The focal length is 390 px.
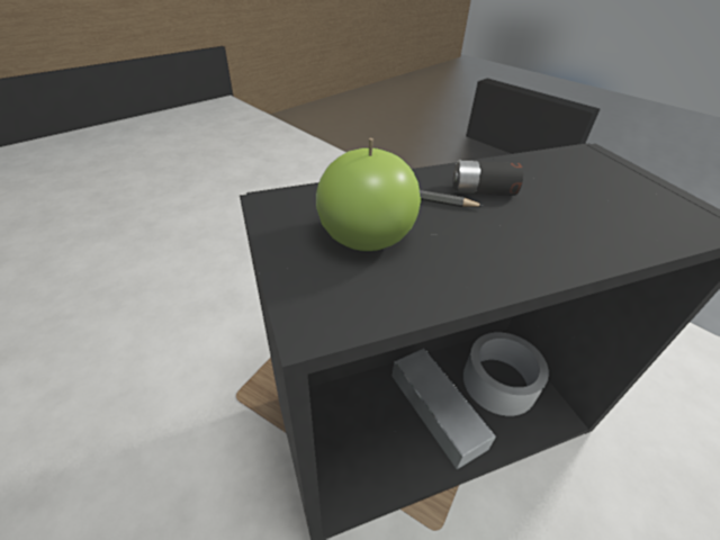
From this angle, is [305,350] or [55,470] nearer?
[305,350]

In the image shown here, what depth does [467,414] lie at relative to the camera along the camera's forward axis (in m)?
0.461

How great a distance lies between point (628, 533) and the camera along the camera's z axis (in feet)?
1.371

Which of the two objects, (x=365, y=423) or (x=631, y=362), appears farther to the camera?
(x=365, y=423)

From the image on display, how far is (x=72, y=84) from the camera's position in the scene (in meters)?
1.085

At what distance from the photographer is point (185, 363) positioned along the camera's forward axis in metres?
0.558

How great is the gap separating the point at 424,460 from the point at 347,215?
35.0 centimetres

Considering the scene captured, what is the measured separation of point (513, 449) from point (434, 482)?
0.107 meters

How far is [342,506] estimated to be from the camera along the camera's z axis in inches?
16.35

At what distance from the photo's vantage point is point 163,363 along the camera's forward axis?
1.826 ft

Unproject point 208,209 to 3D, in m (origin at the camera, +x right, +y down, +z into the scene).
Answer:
(-0.331, -0.132, 0.855)

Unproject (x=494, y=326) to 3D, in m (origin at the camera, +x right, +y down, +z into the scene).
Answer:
(0.202, 0.086, 0.589)

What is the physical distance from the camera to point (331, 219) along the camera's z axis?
0.236m

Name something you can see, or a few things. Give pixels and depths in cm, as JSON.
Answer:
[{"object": "block", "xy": [442, 407], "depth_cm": 46.6}, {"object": "battery", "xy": [487, 178], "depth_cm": 30.9}]

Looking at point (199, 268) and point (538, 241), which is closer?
point (538, 241)

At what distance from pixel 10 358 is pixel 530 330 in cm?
73.9

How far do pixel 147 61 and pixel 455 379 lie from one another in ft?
4.179

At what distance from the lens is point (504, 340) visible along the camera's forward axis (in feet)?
1.755
